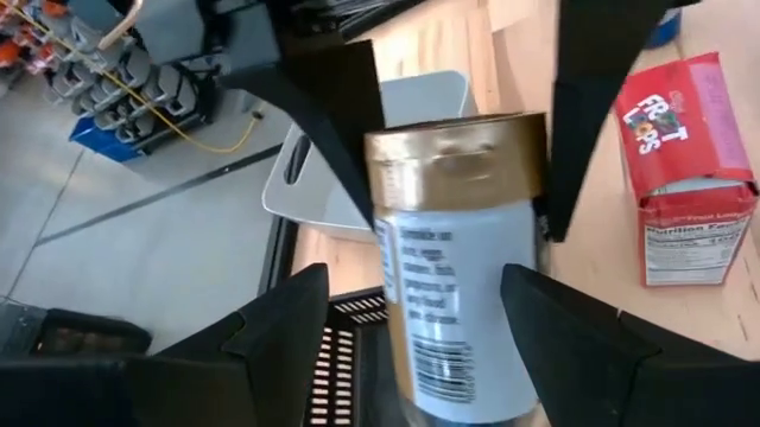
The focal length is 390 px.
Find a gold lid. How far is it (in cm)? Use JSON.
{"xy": [460, 164], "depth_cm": 10.3}
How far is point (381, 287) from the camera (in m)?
0.292
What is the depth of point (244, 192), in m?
2.141
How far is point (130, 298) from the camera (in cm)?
232.5
